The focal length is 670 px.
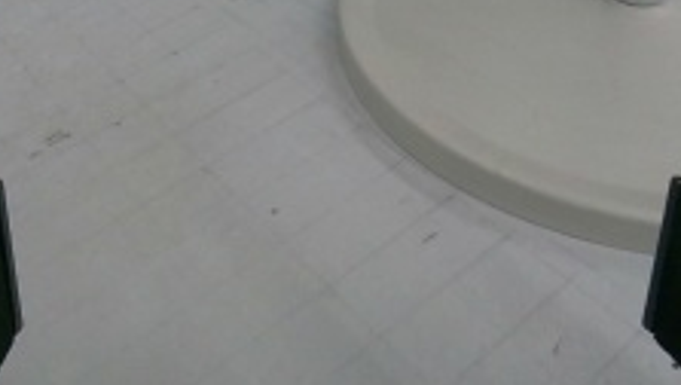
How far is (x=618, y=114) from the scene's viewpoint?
0.194 m

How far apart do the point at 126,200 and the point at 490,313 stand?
10.7 centimetres

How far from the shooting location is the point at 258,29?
25.2 centimetres

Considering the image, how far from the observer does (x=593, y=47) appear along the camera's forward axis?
0.703 feet

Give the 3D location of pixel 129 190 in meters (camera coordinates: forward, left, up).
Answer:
(0.197, 0.065, 0.000)

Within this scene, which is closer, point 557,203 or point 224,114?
point 557,203

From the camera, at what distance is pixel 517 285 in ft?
0.569

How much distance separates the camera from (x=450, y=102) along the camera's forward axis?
20.2cm

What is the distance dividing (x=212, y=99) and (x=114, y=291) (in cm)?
8.0

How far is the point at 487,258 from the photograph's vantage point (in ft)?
0.588

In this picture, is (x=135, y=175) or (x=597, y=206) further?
(x=135, y=175)

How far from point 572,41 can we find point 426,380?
12.1 centimetres

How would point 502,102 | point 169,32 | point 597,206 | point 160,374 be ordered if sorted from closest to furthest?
point 160,374, point 597,206, point 502,102, point 169,32

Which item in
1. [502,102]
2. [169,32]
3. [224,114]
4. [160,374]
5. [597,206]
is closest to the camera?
[160,374]

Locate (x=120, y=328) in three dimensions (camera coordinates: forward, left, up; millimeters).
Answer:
(166, 57, -35)

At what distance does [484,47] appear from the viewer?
0.217 m

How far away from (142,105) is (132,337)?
9.1 cm

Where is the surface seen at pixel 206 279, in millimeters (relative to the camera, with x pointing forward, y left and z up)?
(176, 36, -23)

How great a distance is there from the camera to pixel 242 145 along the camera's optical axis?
21.0cm

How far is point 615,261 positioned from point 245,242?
0.314ft

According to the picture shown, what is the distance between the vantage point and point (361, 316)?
0.168m

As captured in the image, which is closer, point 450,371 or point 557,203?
point 450,371

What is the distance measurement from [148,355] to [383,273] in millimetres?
63
